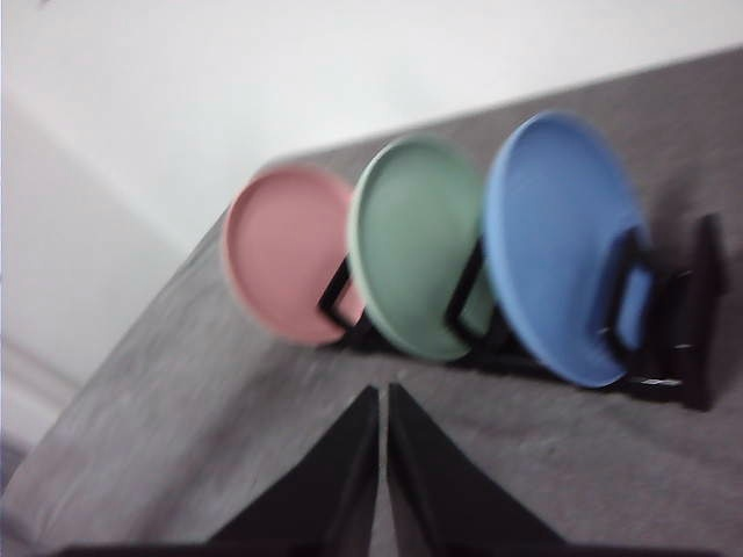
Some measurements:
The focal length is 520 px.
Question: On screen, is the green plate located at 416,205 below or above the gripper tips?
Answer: Above.

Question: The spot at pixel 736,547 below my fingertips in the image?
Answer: Yes.

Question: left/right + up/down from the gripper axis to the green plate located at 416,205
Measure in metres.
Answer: 0.031 metres right, then 0.037 metres down.

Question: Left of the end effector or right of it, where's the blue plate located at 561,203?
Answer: Right.

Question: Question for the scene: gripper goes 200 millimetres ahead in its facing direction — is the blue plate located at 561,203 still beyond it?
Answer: Yes.

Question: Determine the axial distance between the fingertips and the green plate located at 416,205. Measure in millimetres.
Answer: About 349 millimetres.

